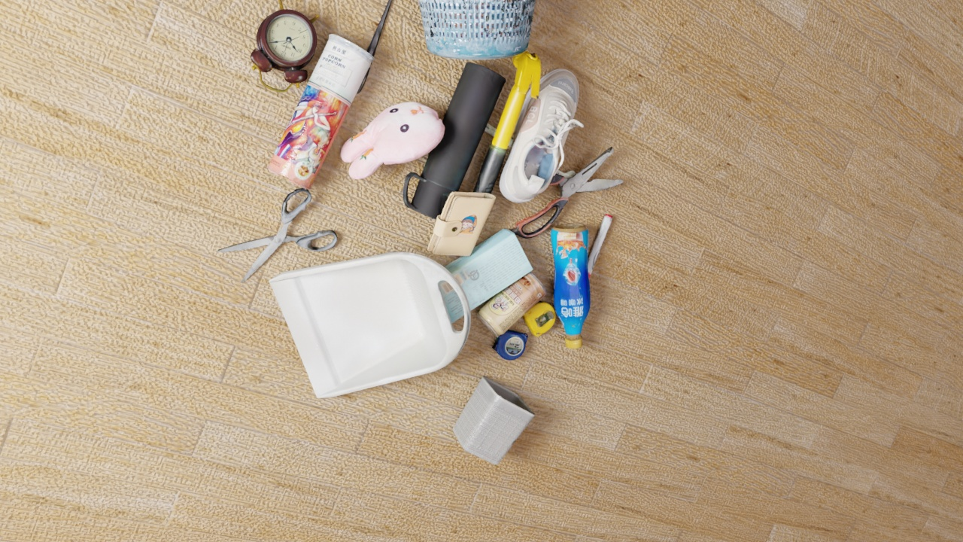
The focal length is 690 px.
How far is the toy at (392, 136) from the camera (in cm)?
102.7
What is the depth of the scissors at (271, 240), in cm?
104.0
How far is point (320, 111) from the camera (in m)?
0.964
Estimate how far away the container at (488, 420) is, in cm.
120.4
